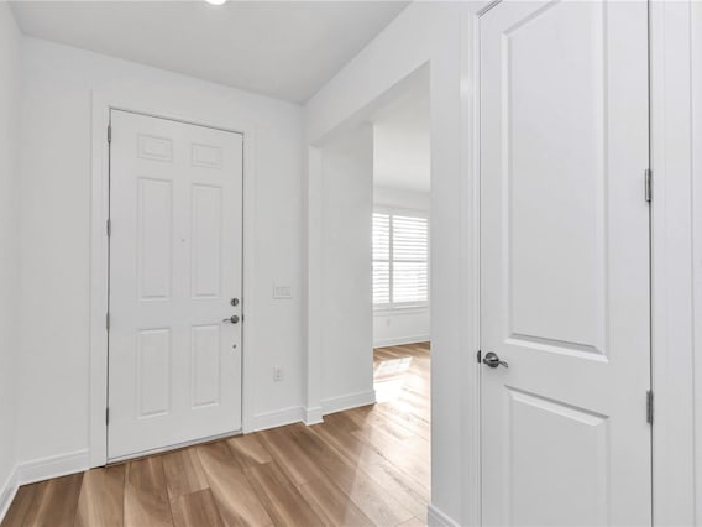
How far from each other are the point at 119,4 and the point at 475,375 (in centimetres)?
261

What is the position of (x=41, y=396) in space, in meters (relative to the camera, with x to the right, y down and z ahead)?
(-1.88, 0.81, 2.24)

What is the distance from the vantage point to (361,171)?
11.4 feet

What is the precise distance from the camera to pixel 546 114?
1344 millimetres

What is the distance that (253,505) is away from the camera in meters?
1.99

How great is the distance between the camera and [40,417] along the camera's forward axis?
224 cm

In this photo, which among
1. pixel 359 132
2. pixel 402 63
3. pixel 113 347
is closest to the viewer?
pixel 402 63

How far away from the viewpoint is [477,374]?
1597 mm

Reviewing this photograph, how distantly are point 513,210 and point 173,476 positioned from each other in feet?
8.00

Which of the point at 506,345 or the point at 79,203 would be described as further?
the point at 79,203

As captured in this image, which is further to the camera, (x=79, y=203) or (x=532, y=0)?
(x=79, y=203)

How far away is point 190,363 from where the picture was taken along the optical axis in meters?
2.71

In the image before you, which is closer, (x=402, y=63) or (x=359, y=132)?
(x=402, y=63)

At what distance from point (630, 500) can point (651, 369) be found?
409mm

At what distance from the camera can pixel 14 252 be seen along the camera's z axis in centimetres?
211

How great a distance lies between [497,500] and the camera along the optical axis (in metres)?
1.50

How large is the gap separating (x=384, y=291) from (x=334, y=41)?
14.4 ft

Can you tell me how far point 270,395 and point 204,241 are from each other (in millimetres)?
1335

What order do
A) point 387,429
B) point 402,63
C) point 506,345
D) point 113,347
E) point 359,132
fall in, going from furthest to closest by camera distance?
point 359,132, point 387,429, point 113,347, point 402,63, point 506,345

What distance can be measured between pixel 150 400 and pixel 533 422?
7.90 ft

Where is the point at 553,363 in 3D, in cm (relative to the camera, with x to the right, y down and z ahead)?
(72, 35, 132)

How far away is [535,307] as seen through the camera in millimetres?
1378

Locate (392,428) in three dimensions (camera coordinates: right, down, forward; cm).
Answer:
(33, 131, 295)
